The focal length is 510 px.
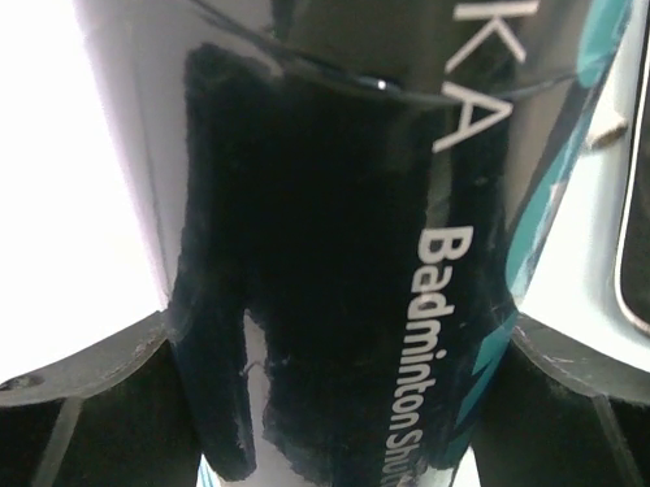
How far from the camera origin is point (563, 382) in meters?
0.07

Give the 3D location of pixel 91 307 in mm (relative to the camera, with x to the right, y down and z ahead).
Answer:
(-321, 87, 715)

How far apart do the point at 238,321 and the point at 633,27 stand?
0.45m

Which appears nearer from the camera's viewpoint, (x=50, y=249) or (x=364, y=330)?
(x=364, y=330)

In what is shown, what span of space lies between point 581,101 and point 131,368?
0.253 ft

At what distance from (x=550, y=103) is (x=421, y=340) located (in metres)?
0.04

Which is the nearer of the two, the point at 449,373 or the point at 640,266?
the point at 449,373

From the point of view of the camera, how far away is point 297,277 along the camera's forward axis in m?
0.07

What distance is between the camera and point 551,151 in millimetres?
62

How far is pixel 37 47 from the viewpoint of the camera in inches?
21.96

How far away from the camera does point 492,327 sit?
81 mm

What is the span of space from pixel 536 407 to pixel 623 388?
0.02 m

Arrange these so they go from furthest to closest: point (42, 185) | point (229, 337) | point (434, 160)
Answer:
point (42, 185) → point (229, 337) → point (434, 160)

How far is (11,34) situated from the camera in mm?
537

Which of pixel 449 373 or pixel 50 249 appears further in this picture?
pixel 50 249

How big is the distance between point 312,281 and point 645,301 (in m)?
0.34

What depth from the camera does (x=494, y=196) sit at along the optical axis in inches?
2.42

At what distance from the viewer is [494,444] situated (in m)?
0.11

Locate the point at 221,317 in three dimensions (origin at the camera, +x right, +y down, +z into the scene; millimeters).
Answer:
(-15, 11, 75)

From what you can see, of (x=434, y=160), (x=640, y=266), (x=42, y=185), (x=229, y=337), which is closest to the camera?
(x=434, y=160)

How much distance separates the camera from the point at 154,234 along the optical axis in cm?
7.5

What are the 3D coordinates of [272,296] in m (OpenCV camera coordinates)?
(-0.007, 0.007, 0.069)

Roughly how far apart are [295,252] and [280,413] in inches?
1.30
